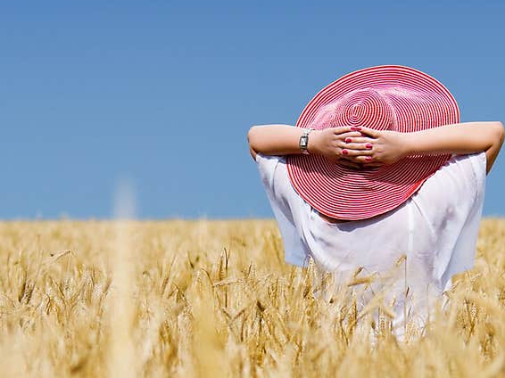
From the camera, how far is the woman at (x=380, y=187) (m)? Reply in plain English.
I'd say 3.85 m.
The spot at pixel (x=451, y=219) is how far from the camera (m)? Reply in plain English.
The spot at pixel (x=451, y=219) sits about 3.90 m away.
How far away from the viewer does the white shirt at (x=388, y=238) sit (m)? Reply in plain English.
Looks like 3.86 m.
